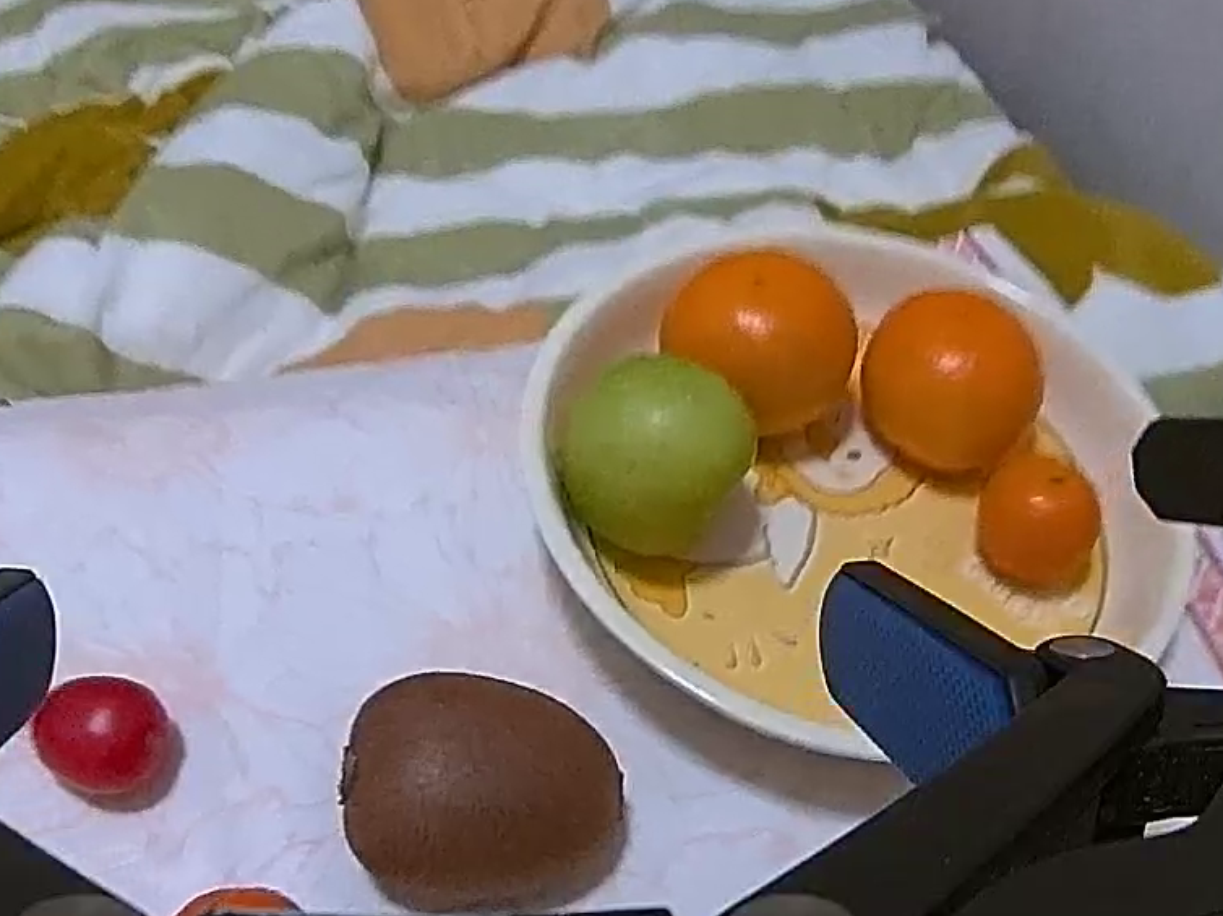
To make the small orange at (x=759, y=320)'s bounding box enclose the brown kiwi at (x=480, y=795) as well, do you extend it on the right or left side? left
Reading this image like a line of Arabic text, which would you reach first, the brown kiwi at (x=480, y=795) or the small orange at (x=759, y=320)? the small orange
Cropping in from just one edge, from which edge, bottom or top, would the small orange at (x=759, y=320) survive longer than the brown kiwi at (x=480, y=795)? bottom
